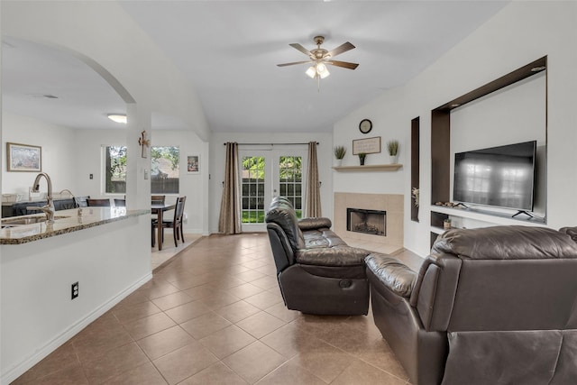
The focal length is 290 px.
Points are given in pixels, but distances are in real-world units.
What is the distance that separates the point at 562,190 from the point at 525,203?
1.63ft

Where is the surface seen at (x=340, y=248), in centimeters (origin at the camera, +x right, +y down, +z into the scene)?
(43, 47, 243)

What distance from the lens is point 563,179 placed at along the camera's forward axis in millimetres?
2188

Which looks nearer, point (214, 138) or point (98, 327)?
point (98, 327)

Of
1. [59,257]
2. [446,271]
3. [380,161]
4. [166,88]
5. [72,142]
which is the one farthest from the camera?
[72,142]

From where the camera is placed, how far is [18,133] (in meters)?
5.42

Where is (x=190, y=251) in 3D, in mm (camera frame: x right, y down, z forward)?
(-1689, 1012, 5000)

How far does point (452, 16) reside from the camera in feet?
9.62

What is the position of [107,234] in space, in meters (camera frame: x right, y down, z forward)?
(-1.68, 0.39, 2.69)

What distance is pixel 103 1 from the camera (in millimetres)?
2533

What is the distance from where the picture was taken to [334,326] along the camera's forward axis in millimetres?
2336

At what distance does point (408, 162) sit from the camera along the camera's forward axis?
4.73 meters

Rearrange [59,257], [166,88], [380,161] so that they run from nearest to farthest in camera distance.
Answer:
[59,257]
[166,88]
[380,161]

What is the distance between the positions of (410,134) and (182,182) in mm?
4971

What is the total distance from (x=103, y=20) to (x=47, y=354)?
2.67 metres

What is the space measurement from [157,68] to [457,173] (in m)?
3.98

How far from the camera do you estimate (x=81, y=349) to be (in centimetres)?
202

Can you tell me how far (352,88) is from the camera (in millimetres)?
4902

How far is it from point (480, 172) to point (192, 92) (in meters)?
4.38

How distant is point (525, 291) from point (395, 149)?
3.85 metres

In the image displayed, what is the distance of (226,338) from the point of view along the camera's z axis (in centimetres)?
217

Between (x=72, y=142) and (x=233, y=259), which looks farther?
(x=72, y=142)
